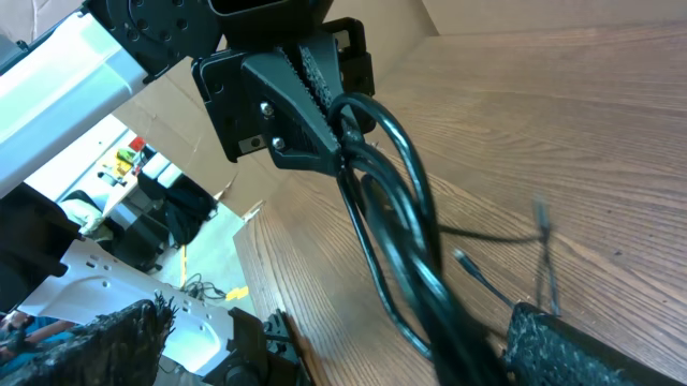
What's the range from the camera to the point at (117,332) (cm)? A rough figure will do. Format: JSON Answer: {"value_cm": 7}
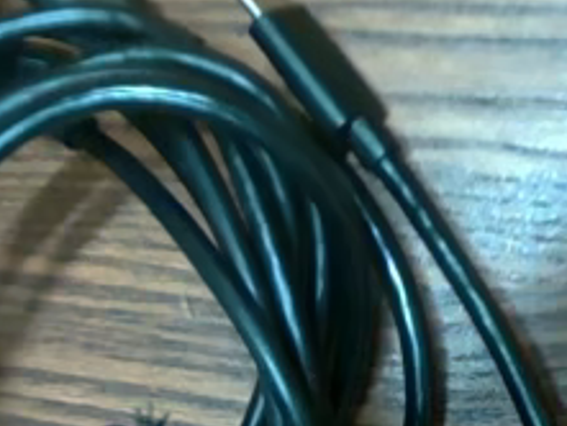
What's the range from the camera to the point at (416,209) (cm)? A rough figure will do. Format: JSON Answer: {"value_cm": 13}
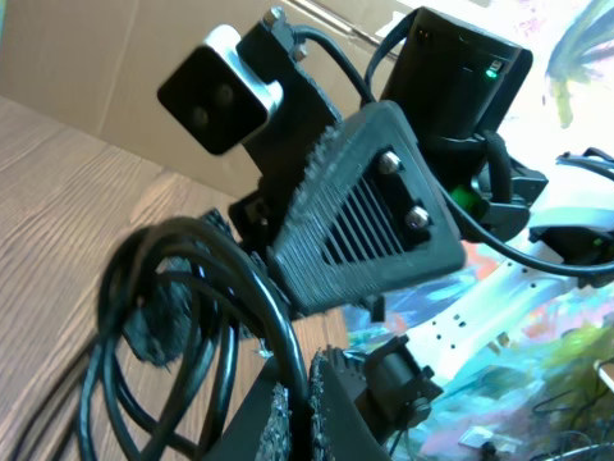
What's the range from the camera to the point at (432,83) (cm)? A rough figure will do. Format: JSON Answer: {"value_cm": 21}
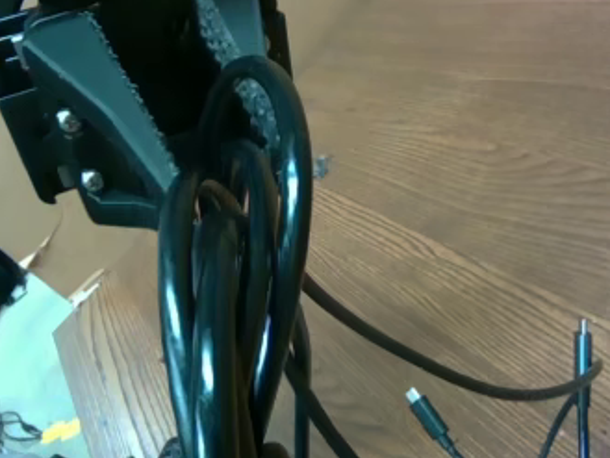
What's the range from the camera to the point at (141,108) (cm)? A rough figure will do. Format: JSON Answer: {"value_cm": 15}
